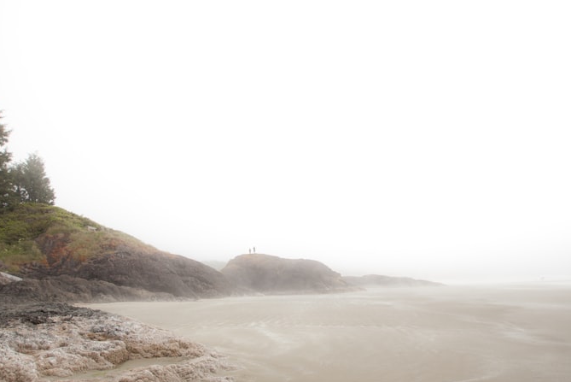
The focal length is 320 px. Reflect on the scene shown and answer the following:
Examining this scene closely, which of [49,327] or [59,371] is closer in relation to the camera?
[59,371]

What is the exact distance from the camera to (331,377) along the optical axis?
14.6ft

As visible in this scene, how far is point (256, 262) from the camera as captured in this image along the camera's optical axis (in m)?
26.2

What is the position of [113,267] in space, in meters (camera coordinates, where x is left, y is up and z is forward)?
(8.81, -3.94, 15.27)

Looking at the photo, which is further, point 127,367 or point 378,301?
point 378,301

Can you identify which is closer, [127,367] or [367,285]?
[127,367]

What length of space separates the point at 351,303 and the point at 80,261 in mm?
13468

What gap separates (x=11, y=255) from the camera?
48.4 ft

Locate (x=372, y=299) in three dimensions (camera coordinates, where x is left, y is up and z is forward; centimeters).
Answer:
(-408, -535, 1562)

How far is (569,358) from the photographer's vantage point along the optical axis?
5789mm

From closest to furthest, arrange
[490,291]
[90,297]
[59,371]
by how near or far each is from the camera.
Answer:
[59,371], [90,297], [490,291]

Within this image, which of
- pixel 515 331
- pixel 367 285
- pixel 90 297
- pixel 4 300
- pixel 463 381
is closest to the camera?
pixel 463 381

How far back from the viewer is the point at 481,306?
12.3 metres

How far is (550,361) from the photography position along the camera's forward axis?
5642mm

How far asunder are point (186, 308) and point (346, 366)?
303 inches

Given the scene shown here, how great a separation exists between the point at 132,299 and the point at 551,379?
13.9 m

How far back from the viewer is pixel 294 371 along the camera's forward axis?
4.63 m

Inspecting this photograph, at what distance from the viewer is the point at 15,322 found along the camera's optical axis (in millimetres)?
4884

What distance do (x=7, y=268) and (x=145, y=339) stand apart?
13.7 m

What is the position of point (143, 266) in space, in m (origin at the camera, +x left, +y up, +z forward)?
(7.55, -4.06, 16.06)

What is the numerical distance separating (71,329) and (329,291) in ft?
69.1

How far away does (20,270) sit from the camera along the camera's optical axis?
13.9 m

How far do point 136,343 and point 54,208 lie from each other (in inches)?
813
